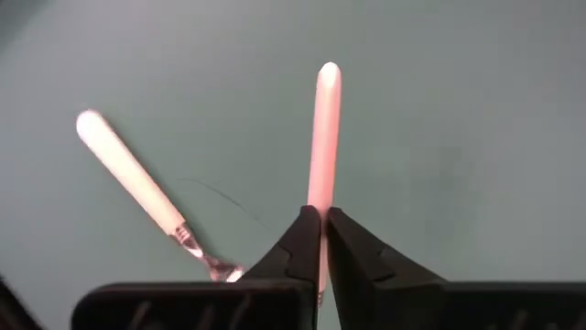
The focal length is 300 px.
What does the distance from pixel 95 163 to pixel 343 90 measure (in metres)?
0.136

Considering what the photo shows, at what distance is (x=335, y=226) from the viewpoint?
87mm

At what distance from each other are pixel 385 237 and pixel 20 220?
20.2 centimetres

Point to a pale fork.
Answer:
(322, 137)

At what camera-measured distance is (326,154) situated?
107 mm

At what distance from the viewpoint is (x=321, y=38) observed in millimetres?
138

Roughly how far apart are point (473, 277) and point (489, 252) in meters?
0.014

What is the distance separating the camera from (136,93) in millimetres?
151

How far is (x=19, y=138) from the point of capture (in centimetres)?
16.1

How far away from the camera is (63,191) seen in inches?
6.35

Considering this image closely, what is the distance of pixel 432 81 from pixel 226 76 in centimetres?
9.7

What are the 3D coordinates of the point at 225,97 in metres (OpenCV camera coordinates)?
(-0.035, -0.035, 0.147)

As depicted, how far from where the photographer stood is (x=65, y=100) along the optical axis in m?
0.156

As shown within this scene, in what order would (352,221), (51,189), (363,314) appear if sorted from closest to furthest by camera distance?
(363,314) < (352,221) < (51,189)

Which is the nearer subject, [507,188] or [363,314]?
[363,314]

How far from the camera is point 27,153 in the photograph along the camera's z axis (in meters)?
0.161

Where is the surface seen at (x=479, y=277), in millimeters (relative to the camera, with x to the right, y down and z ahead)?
(90, 54, 145)
